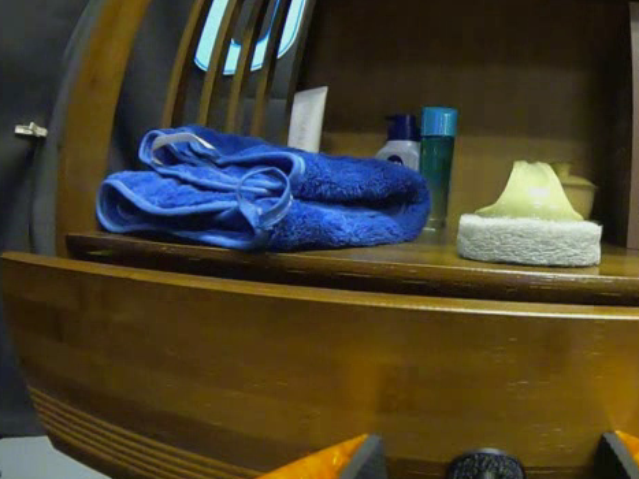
(1) In terms of distance to the camera, which is greater: the surface at (613, 99) or the surface at (293, 215)? Answer in JSON.
Solution: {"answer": "surface at (613, 99)"}
(2) What is the true 3D distance from the surface at (439, 125) to the surface at (193, 43)? (in cm) Round it. Answer in JSON.
Solution: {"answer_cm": 26}
(3) How far is it from the surface at (552, 4) over to the surface at (546, 351)? (in cm) Round it. Answer in JSON.
Solution: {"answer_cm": 56}
